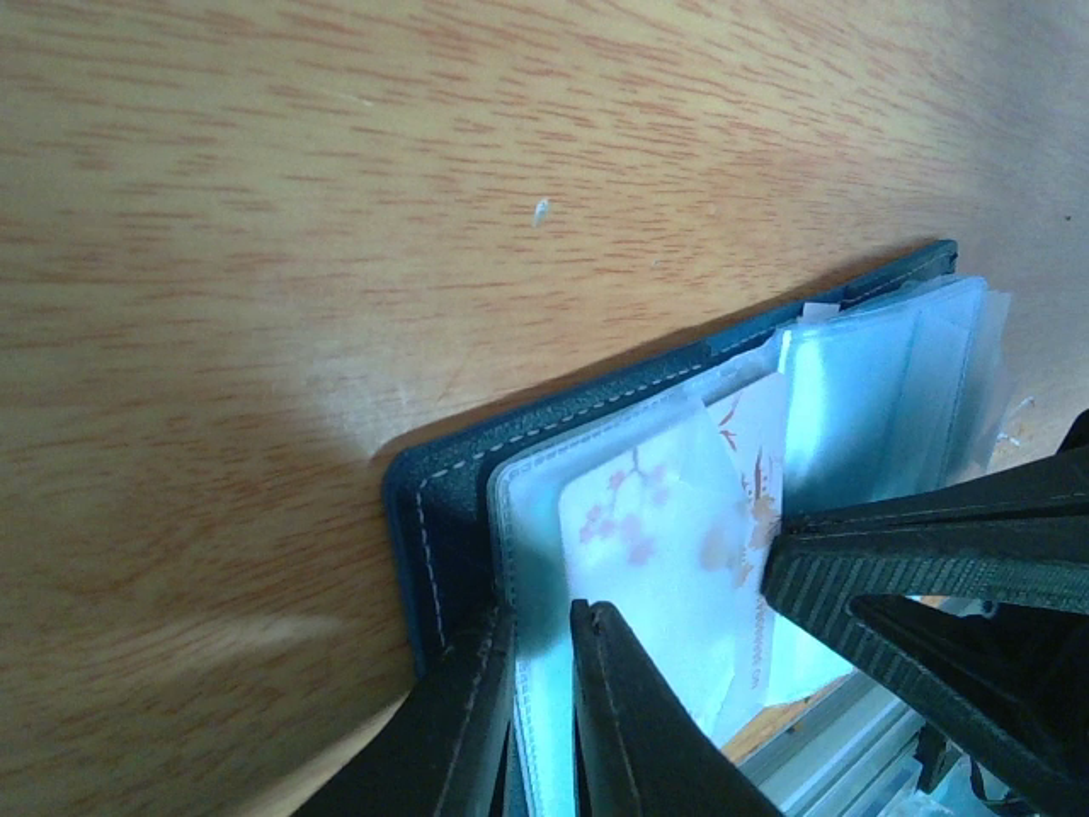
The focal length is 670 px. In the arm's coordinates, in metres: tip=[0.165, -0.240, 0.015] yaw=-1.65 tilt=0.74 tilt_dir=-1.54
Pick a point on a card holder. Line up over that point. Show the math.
Card holder: pixel (426, 509)
Where the gripper would land: (534, 632)
Gap right in the picture: about -0.015 m
Gap up in the picture: about 0.025 m
Picture right, in the arm's axes = (cos(yaw), sin(yaw)) = (cos(-1.65), sin(-1.65)) = (-0.079, -0.997)
Picture up, in the arm's axes = (-sin(yaw), cos(yaw)) = (0.997, -0.079)
Move = gap right * picture right + gap up * picture up = -0.015 * (-0.079, -0.997) + 0.025 * (0.997, -0.079) = (0.026, 0.013) m
Target = tip + move = (0.165, -0.240) + (0.026, 0.013) = (0.191, -0.227) m
Length of the move = sqrt(0.026^2 + 0.013^2) = 0.029 m
Lined up already (within 0.02 m)? 0.029 >= 0.02, so no
